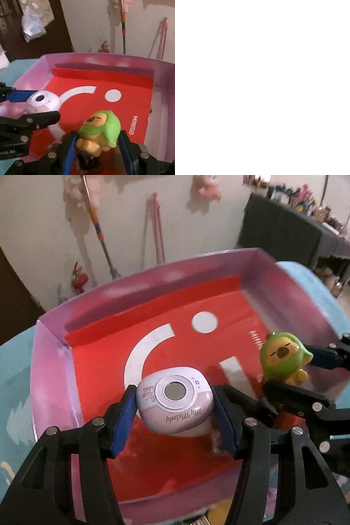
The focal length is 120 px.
camera-to-dark bottle @ [89, 163] distance:
13.1 centimeters
camera depth of the mop handle @ [122, 19]:
83.7 centimeters
depth of pixel [89, 103]:
23.1 centimeters
greater camera distance (pixel [80, 27], pixel [138, 157]):
pixel [80, 27]
3D dist the dark bottle @ [89, 163] to pixel [89, 103]:
12.1 centimeters
